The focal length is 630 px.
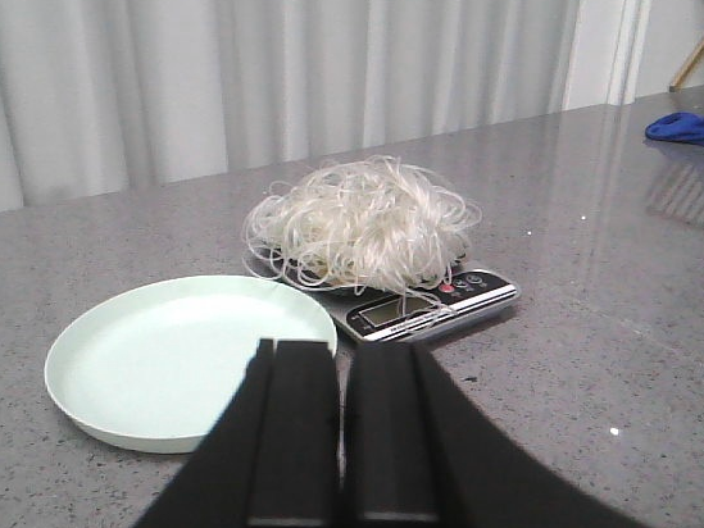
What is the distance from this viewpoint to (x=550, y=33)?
1.085m

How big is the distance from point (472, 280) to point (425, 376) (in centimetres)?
40.3

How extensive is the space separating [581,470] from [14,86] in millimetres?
648

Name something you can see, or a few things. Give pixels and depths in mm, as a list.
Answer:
- scale (427, 310): 451 mm
- blue cloth (703, 131): 939 mm

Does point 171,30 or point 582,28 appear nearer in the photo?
point 171,30

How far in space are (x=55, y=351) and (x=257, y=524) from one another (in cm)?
37.4

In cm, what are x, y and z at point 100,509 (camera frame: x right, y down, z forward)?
(-12.4, 12.1, 31.7)

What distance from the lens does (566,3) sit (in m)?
1.074

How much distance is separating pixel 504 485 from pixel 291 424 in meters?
0.031

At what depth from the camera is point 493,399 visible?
0.398m

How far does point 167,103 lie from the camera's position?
2.476 ft

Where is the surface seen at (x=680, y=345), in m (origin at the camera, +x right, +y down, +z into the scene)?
(0.234, 0.058, 0.457)

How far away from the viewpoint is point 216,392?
39.3 centimetres

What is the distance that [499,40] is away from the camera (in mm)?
1018

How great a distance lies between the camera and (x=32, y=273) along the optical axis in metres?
0.546

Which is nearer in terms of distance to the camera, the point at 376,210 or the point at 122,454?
the point at 122,454

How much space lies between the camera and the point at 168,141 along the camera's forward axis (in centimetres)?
77.5

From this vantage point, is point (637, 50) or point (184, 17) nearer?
point (184, 17)
